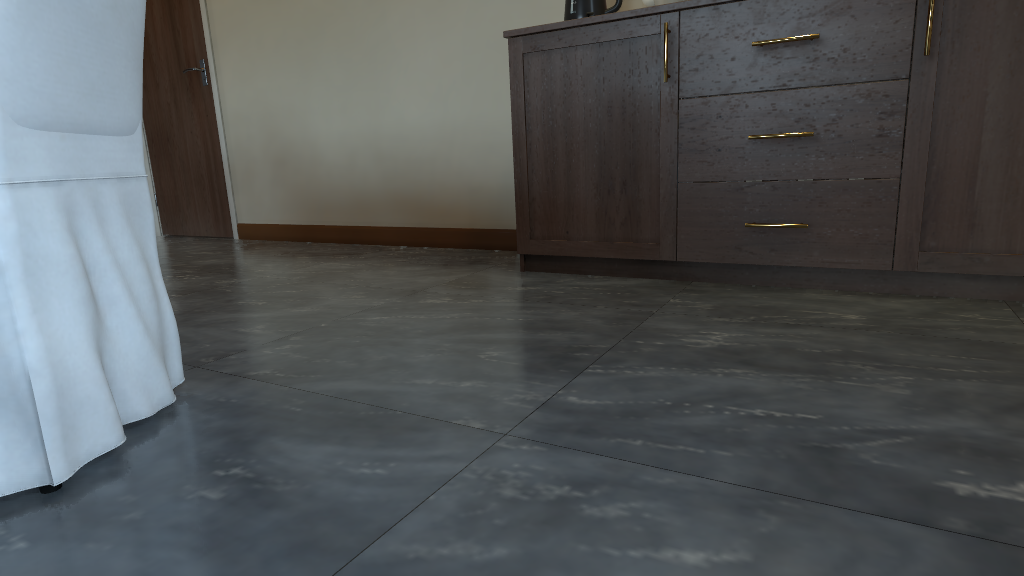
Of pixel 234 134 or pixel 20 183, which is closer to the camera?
pixel 20 183

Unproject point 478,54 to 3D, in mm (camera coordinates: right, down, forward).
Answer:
(-149, -1039, 2670)

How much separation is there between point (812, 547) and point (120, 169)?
1148 millimetres

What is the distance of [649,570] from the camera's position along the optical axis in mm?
622

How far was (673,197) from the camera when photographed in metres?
1.907

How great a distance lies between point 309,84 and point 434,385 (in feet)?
8.483

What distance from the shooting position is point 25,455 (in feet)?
2.640

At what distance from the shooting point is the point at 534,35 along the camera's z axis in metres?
2.026

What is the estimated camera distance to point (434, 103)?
2839mm

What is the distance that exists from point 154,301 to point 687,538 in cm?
96.5

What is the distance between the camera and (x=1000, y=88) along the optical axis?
4.811 ft

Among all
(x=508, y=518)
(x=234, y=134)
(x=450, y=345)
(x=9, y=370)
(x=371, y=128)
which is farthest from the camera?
(x=234, y=134)

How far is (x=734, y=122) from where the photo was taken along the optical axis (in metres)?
1.773

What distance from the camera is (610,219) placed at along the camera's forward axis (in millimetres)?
2035

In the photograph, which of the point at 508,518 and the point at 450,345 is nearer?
the point at 508,518

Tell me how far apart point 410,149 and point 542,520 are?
2.504 meters

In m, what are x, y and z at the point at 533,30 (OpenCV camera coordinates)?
(0.072, -0.863, 2.011)

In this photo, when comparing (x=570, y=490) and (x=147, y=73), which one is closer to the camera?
(x=570, y=490)

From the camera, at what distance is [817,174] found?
5.556 ft

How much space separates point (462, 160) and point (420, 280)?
86.2cm

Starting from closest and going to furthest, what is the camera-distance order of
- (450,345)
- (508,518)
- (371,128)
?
(508,518), (450,345), (371,128)

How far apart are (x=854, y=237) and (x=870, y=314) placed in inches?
11.13

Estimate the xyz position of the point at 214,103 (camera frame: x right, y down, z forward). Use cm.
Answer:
(-178.7, -110.8, 360.5)
